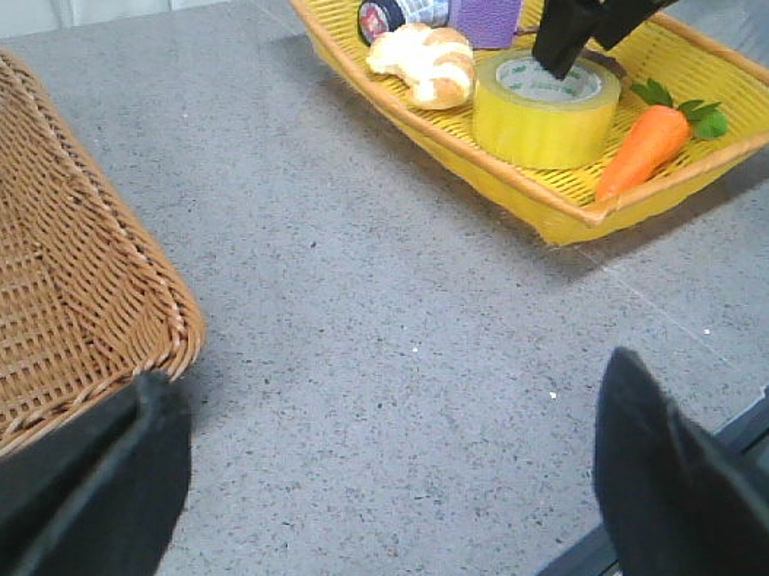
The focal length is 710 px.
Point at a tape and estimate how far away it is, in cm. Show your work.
Pixel: (546, 110)
Endpoints: (474, 102), (611, 121)
Size in pixels = sqrt((611 - 474)^2 + (121 - 102)^2) = 138 px
Real size: about 10.3 cm
Distance from the camera = focal length * real size / size in pixels = 710 * 10.3 / 138 = 53.0 cm
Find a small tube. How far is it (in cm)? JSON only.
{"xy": [399, 10], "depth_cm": 64.4}
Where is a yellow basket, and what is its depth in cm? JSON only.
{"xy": [556, 219], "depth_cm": 44.7}
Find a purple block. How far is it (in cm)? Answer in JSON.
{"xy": [483, 0], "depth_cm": 65.2}
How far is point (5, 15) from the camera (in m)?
0.636
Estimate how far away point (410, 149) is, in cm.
56.6
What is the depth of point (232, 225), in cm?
47.8
